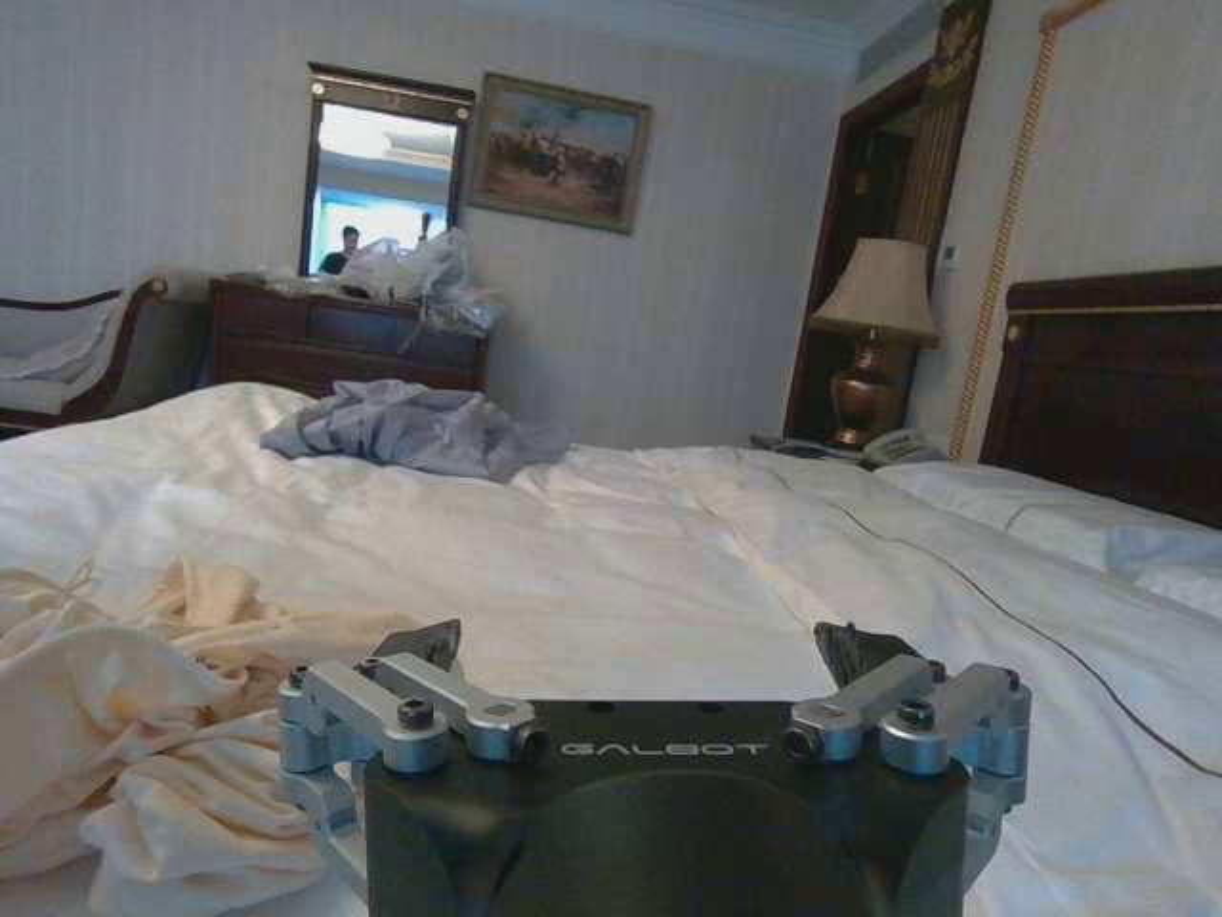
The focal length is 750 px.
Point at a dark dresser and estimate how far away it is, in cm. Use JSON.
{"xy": [294, 342], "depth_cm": 317.1}
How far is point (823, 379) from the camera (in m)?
3.785
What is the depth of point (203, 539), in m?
0.754
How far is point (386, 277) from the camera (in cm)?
333.7
